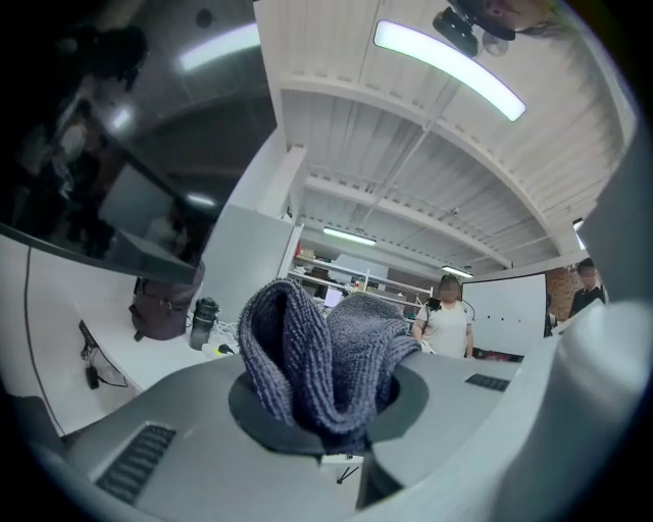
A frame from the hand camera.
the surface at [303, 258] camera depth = 11.8 feet
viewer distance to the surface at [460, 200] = 6.2 feet
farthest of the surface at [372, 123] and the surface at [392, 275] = The surface at [392, 275]
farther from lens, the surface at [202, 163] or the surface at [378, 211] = The surface at [378, 211]
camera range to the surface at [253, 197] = 4.5 feet
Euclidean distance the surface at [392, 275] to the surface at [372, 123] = 13.8 feet
